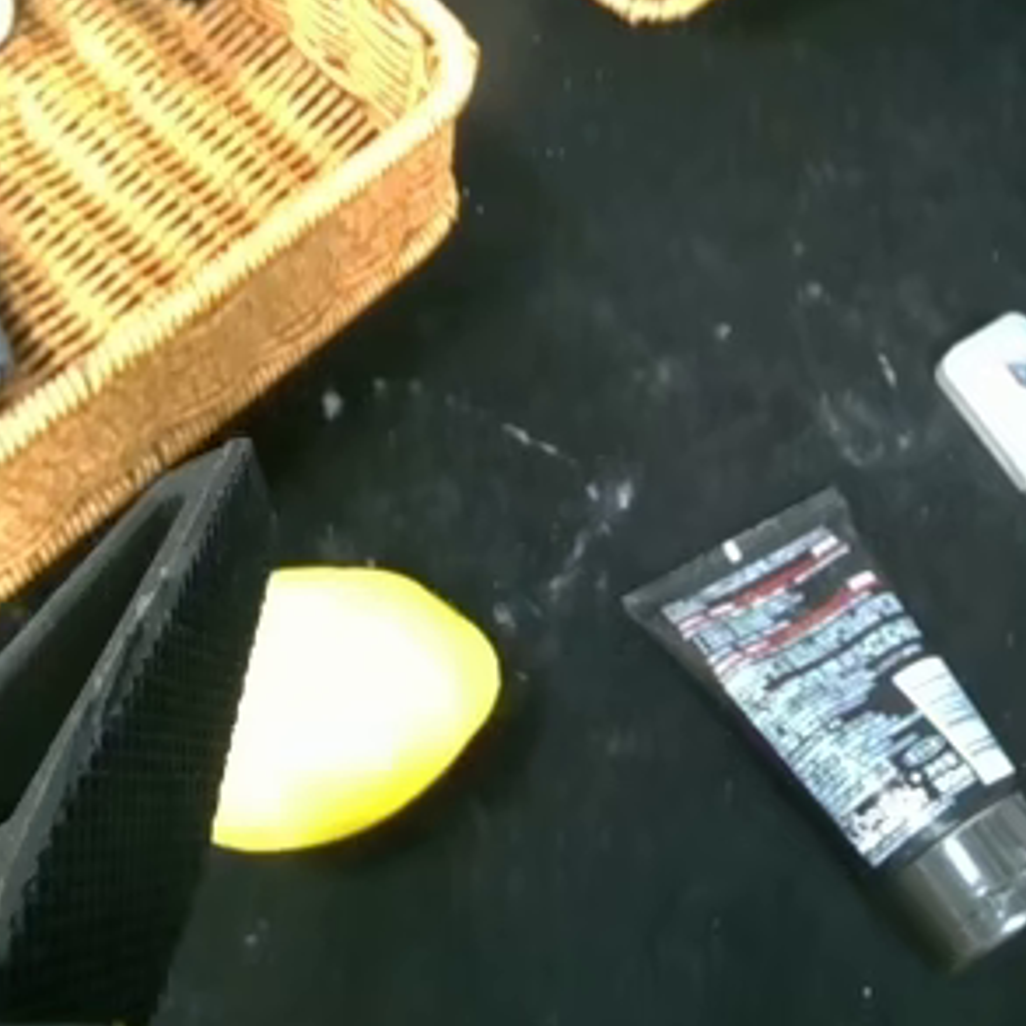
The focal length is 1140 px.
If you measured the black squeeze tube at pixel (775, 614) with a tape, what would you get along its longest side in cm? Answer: 12.9 cm.
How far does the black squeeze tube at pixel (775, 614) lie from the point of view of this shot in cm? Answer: 32.2 cm.
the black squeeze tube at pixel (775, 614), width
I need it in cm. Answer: 5.2 cm.
